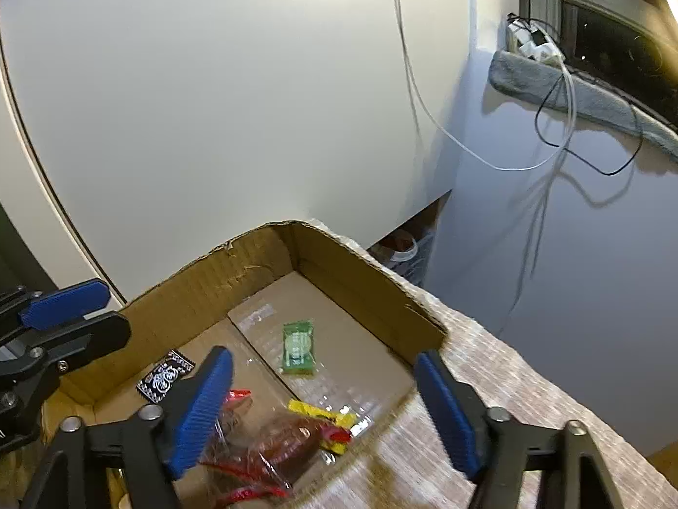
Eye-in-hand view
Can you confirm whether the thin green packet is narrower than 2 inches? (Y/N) Y.
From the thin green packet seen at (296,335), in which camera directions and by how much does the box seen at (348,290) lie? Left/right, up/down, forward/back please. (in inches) 1.6 right, 1.3 up, 0.3 forward
